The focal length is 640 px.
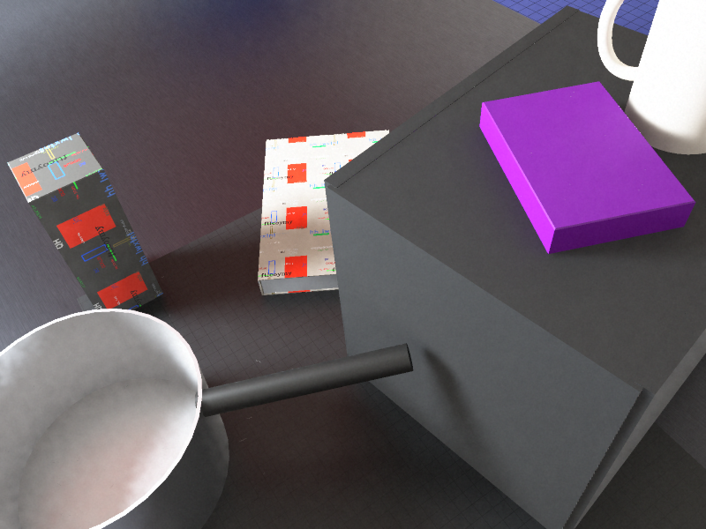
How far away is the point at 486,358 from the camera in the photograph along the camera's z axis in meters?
0.439

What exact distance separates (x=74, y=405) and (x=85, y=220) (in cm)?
18.4

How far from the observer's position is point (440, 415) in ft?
1.821

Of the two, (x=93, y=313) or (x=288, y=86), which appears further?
(x=288, y=86)

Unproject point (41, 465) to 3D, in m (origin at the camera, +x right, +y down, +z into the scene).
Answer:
(-0.288, 0.187, 0.595)

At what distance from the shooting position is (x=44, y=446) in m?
0.607

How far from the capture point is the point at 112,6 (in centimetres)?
116.4

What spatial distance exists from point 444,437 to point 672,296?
265 mm

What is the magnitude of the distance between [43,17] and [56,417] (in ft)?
2.756

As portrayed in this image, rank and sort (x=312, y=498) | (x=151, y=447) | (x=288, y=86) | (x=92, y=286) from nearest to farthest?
(x=312, y=498)
(x=151, y=447)
(x=92, y=286)
(x=288, y=86)

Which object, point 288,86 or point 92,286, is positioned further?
point 288,86

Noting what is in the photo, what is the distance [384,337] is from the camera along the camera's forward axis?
1.782ft

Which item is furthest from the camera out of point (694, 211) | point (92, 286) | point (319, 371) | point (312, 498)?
point (92, 286)

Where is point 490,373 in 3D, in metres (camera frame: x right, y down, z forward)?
(0.096, 0.076, 0.447)

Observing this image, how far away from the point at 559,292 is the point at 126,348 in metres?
0.411

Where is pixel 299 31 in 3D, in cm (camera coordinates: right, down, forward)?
(-8.9, -38.9, 106.8)

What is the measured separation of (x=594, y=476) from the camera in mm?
435

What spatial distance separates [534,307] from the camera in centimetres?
38.1

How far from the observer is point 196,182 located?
0.842 metres

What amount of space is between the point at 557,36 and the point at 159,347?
0.456 meters

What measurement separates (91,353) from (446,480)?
0.349 meters

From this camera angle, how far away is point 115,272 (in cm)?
66.2
